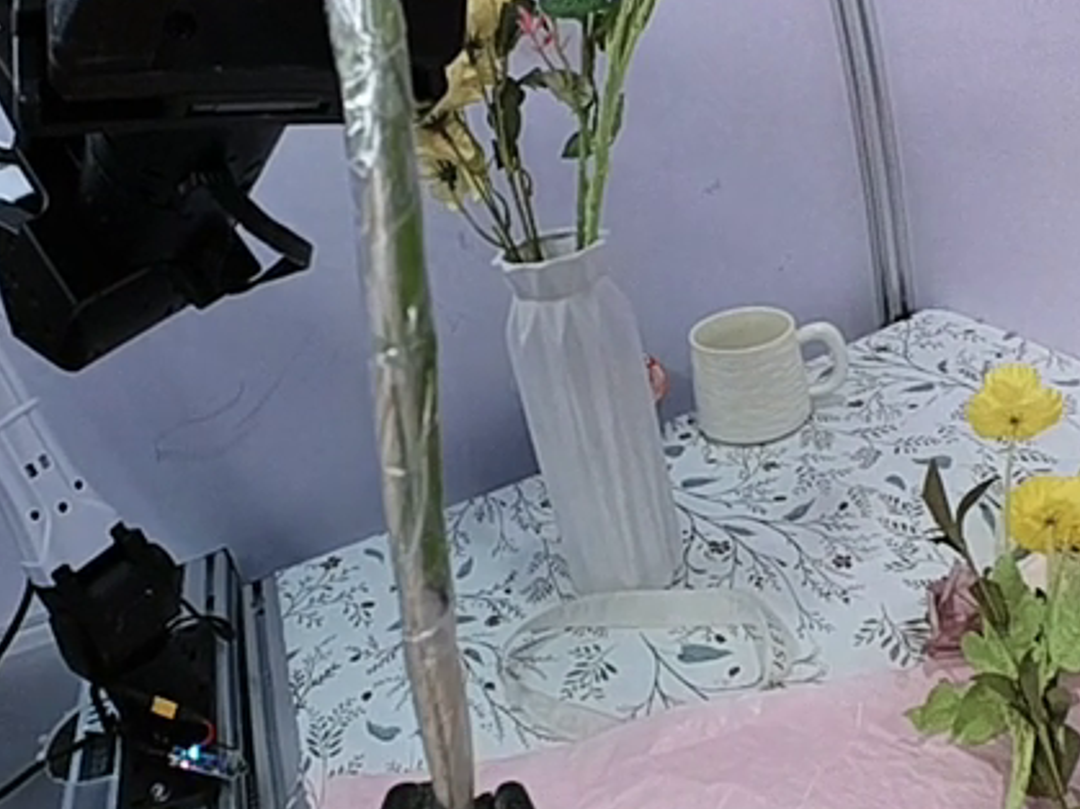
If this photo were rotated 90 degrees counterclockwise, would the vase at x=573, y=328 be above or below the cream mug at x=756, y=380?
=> below
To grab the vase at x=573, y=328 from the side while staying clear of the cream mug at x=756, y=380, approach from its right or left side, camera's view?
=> left
